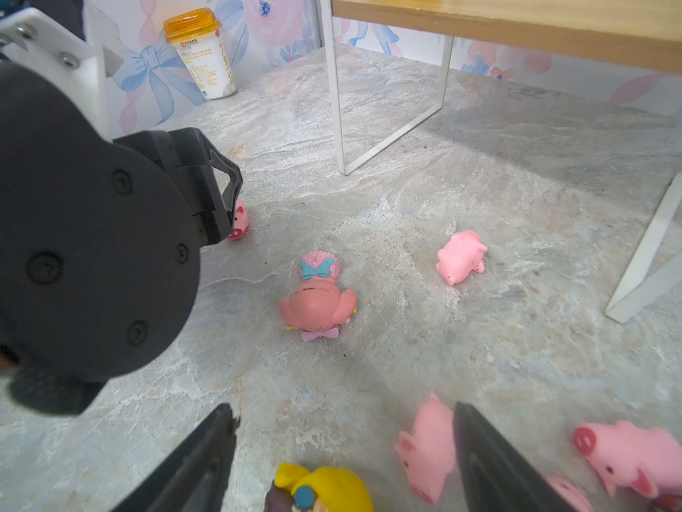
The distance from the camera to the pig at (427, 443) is 0.154m.
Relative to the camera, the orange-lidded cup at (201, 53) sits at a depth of 0.488m.
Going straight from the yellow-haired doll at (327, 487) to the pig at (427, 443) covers 0.057m.
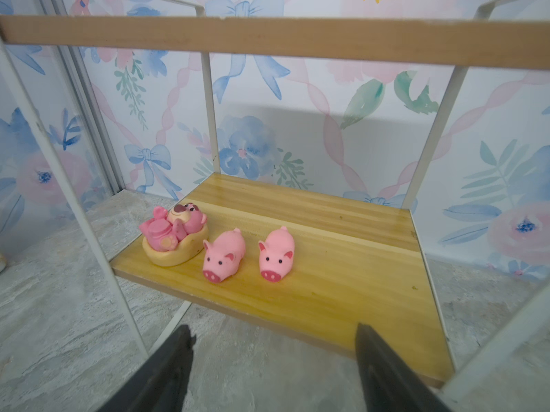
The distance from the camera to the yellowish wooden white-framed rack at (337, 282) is 0.209m.
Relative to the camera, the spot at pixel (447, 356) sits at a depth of 0.161m.
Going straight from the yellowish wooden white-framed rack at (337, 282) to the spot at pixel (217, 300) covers 0.106m.
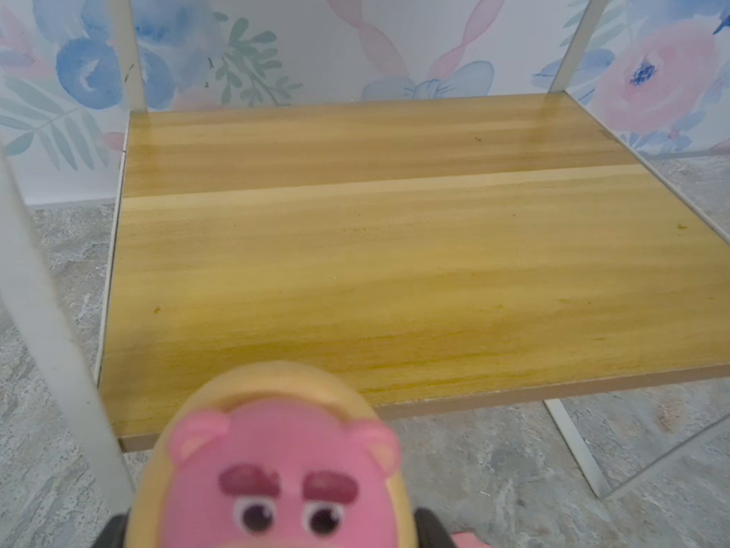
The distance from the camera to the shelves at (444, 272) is 0.221m.
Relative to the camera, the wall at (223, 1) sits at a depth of 0.387m.
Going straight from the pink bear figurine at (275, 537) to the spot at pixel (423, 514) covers 0.041m.
